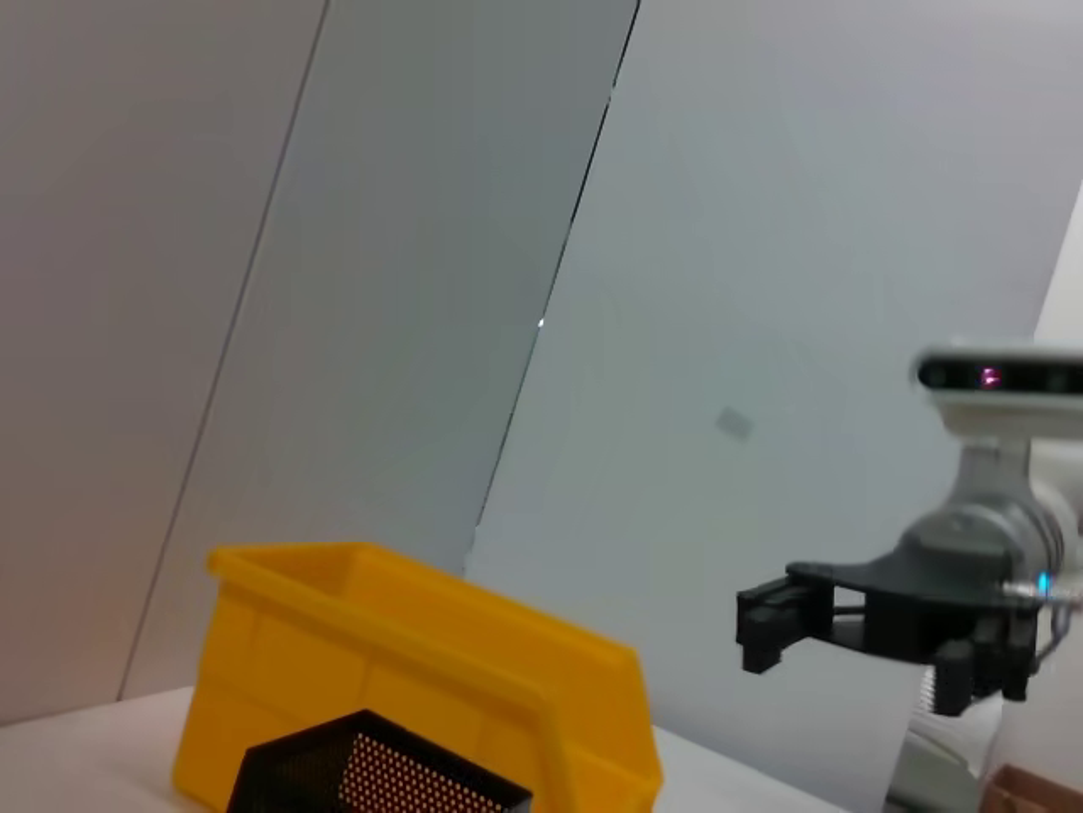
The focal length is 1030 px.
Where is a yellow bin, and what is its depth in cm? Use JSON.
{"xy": [325, 634], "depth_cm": 47.6}
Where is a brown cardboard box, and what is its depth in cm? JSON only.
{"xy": [1021, 788], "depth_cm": 259.8}
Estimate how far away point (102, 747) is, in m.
0.54
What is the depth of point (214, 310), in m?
0.57
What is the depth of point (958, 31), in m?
0.86
